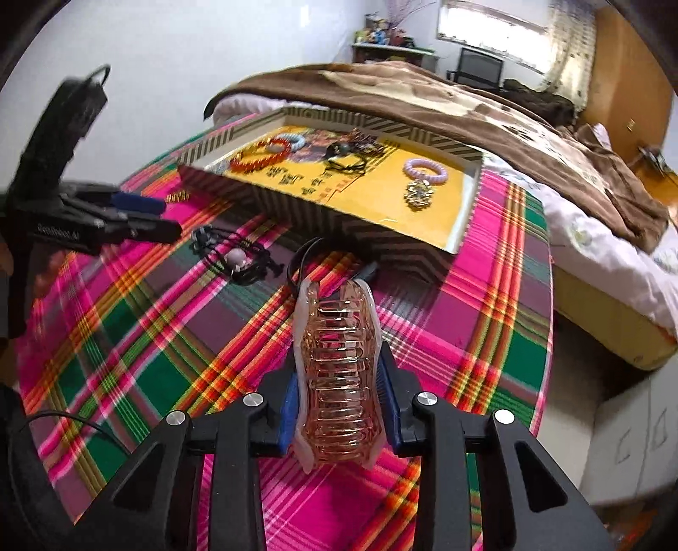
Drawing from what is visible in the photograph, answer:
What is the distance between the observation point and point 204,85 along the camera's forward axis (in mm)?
1019

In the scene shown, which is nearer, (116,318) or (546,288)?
(116,318)

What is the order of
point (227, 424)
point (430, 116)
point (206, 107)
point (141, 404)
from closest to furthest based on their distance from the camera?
point (227, 424)
point (141, 404)
point (430, 116)
point (206, 107)

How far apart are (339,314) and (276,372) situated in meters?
0.038

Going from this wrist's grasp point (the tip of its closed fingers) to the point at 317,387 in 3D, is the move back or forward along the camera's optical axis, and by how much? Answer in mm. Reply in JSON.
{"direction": "back", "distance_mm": 27}

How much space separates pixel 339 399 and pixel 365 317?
37 millimetres

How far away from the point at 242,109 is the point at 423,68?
6.621 ft

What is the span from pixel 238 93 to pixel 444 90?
2.643ft

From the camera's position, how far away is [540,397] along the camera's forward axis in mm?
125

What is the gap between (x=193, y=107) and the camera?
41.52 inches

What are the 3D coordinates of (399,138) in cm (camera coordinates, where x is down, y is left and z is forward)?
(-20.8, -8.9, 32.2)

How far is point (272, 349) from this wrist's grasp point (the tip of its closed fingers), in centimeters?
4.5

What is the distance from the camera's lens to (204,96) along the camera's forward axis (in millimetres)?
1064

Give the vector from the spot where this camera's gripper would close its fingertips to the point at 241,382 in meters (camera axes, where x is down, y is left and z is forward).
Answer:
(0.020, 0.056, 0.008)

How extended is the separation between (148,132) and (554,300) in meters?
1.790

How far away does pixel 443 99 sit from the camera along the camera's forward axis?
74.9 cm

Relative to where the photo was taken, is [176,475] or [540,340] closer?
[176,475]

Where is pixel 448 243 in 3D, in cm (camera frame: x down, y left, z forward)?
(-3.6, -9.6, 20.8)

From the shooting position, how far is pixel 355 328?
11.2 centimetres

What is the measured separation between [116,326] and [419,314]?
23.4cm

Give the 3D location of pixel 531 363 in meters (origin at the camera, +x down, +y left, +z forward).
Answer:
(0.056, -0.139, 0.142)

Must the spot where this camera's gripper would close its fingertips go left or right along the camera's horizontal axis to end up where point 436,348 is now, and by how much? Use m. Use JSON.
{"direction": "right", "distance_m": 0.062}

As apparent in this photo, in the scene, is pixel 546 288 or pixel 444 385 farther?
pixel 546 288

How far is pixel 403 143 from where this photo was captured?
1.060 feet

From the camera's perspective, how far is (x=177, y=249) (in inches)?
8.01

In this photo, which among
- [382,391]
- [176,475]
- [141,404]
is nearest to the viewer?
[176,475]

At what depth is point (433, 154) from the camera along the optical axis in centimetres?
30.9
